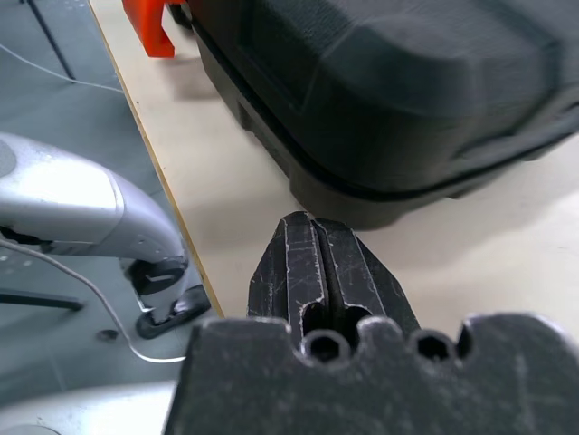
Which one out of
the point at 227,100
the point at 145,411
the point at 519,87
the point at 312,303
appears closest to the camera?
the point at 312,303

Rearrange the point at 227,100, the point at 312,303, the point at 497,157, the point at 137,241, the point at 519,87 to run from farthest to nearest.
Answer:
1. the point at 137,241
2. the point at 227,100
3. the point at 497,157
4. the point at 519,87
5. the point at 312,303

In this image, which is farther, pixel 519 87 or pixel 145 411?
pixel 145 411

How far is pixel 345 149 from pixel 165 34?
0.364 ft

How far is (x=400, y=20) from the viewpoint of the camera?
6.9cm

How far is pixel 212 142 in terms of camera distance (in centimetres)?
14.3

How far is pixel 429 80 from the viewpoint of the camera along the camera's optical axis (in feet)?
0.22

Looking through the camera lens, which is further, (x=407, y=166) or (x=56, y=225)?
(x=56, y=225)

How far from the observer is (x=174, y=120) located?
154 millimetres

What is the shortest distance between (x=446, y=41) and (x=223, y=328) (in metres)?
0.07

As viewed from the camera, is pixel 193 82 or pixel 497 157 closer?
pixel 497 157

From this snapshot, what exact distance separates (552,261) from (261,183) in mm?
105

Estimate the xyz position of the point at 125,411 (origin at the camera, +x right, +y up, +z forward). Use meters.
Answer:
(-0.118, -0.144, 0.260)

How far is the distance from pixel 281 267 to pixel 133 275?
0.46 metres

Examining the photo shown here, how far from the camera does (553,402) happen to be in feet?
0.14

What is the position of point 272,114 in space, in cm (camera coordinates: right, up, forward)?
(-0.3, 2.9, 10.2)

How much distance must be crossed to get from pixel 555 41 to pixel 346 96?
0.184 ft

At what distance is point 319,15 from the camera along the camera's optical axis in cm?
7.2

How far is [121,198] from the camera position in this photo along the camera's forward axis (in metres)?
0.36

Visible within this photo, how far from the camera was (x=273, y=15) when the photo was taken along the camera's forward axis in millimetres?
79

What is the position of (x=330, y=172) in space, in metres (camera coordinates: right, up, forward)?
(0.011, 0.011, 0.088)

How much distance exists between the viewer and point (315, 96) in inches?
3.05

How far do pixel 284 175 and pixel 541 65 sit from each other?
0.264ft
